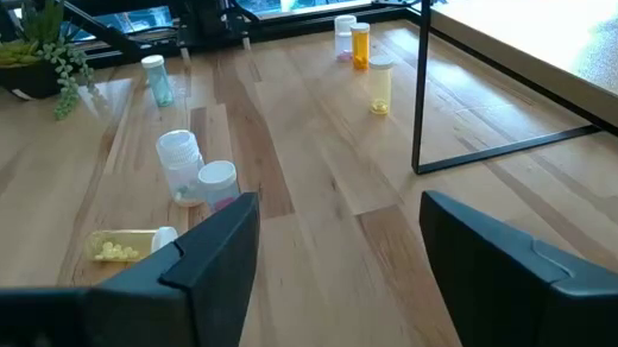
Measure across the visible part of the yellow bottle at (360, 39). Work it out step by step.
True size ≈ 6.4 cm
Endpoints: (360, 23), (360, 69)
Size in pixels = 69 - 23 = 46 px
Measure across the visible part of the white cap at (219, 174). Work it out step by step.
True size ≈ 2.5 cm
Endpoints: (198, 180), (234, 171)
Size in pixels = sqrt((234 - 198)^2 + (180 - 171)^2) = 37 px
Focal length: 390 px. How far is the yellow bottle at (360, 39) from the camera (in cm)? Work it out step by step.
Distance = focal length * true size / size in pixels = 390 * 6.4 / 46 = 54.3 cm
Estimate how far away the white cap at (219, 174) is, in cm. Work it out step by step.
Distance = focal length * true size / size in pixels = 390 * 2.5 / 37 = 26.4 cm
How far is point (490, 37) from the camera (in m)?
0.537
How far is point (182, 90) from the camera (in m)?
0.544
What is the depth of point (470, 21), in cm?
59.6
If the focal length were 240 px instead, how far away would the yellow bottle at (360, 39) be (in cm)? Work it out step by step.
Distance = focal length * true size / size in pixels = 240 * 6.4 / 46 = 33.4 cm
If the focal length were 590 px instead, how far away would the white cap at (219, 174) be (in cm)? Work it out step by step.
Distance = focal length * true size / size in pixels = 590 * 2.5 / 37 = 39.9 cm
